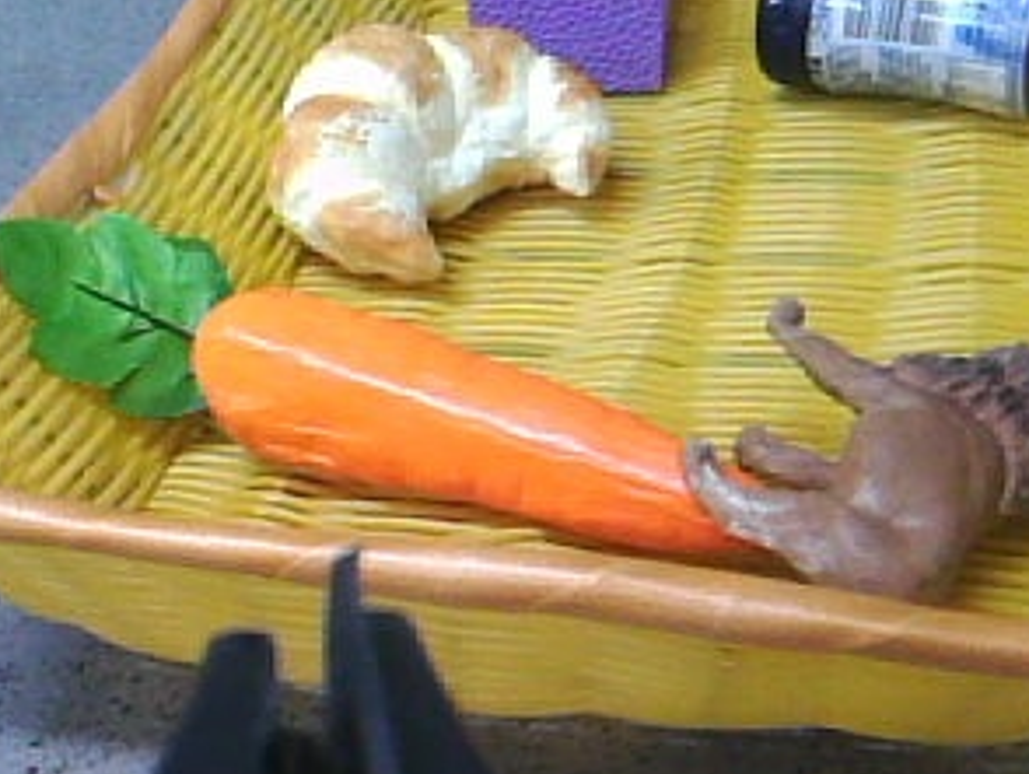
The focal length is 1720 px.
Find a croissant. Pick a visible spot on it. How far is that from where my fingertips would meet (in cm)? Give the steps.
Where the fingertips would meet: at (326, 758), depth ≈ 11.7 cm
Croissant: at (414, 124), depth ≈ 47.2 cm
Ahead = object depth − fingertip depth = 47.2 − 11.7 = 35.5 cm
Right of the fingertips ≈ 3.3 cm
Down from the fingertips ≈ -7.6 cm
Straight-line distance = √(ahead² + right² + down²) = √(35.5² + 3.3² + (-7.6)²) = 36.5 cm
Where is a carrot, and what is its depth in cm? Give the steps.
Location: (358, 397)
Edge pixels: (193, 351), (694, 494)
Size in pixels = √((694 − 193)² + (494 − 351)²) = 521 px
Actual size ≈ 11.5 cm
Depth = focal length × actual size ÷ size in pixels = 1720 × 11.5 ÷ 521 = 38.0 cm
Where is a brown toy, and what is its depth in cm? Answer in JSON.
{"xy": [1006, 432], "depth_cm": 33.7}
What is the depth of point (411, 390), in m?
0.373
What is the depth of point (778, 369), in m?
0.419
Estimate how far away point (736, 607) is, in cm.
26.8
